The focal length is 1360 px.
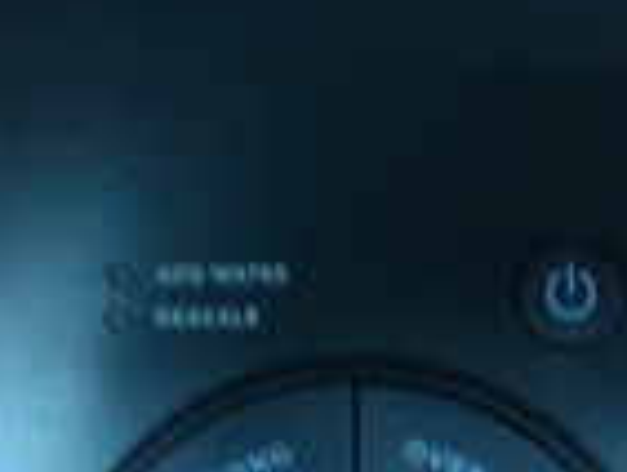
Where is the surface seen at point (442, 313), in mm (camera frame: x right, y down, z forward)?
(14, 9, 150)

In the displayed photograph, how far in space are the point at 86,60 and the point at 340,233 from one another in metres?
0.036

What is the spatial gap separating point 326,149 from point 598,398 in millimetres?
40

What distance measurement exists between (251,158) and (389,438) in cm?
3.4

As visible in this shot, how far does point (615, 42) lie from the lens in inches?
5.89

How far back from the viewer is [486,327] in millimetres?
149

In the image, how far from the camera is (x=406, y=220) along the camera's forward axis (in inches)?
5.94

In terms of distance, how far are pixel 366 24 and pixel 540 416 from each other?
0.156 ft

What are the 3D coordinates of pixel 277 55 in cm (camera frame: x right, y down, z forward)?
(-0.4, -2.0, 15.4)

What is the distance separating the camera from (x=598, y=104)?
0.149 m

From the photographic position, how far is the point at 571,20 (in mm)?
150

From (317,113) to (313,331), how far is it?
0.024 meters

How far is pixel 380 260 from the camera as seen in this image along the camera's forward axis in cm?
15.1

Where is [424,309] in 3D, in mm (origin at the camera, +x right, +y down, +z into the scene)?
(12, 8, 150)

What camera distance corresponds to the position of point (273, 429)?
0.150m

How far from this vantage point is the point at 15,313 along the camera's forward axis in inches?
6.14

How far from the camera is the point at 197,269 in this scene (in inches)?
6.04
